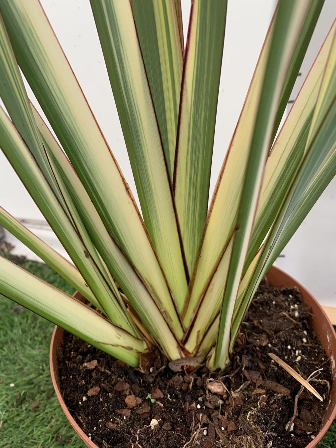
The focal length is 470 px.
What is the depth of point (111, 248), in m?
0.342
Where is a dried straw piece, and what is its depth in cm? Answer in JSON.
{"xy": [295, 375], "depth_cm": 39.7}
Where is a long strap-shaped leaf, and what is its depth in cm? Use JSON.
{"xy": [268, 191], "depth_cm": 31.4}
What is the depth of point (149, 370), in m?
0.406
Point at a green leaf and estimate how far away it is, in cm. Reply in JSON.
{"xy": [113, 251], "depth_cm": 34.2}
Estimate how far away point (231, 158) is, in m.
0.311
